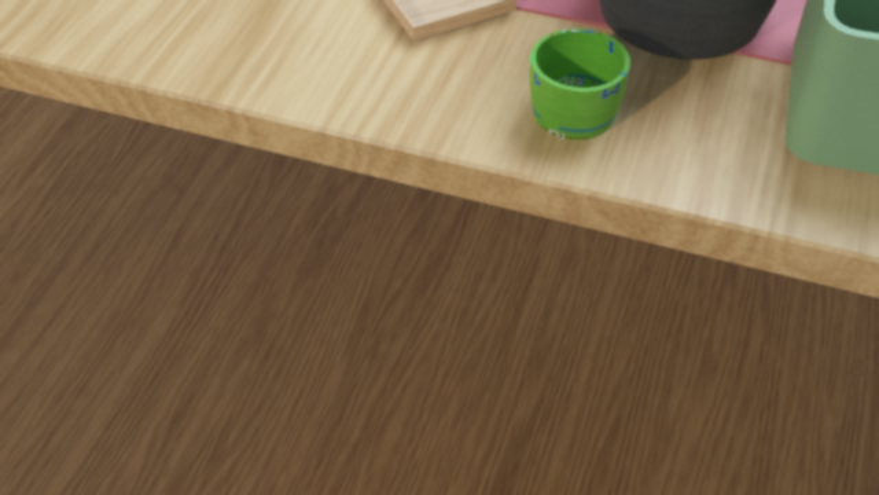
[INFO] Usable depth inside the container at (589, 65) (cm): 2.9
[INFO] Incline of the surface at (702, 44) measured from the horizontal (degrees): 77
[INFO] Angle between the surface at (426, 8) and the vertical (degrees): 90
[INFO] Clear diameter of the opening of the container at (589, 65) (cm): 4.6
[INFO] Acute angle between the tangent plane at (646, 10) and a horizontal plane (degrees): 80
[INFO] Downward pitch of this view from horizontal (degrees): 48
